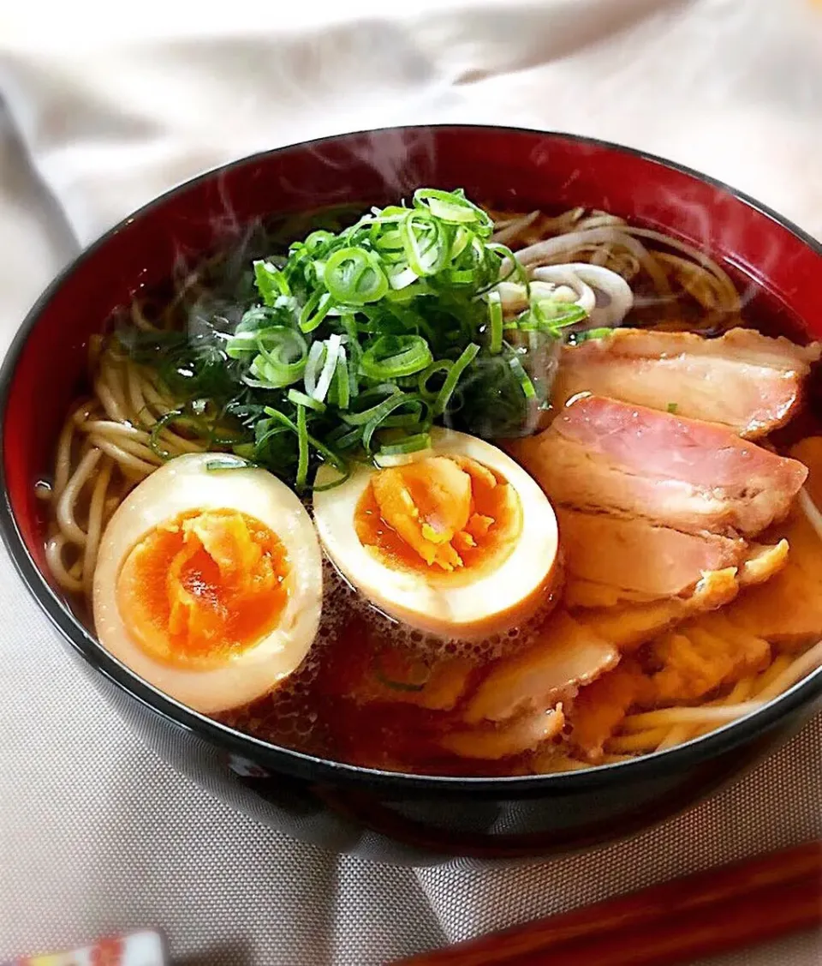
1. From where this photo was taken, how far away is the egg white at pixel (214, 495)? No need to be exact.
About 32 cm.
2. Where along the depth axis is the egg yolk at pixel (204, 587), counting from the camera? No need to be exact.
About 31 cm.
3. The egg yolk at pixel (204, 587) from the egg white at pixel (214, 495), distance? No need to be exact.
About 2 cm.
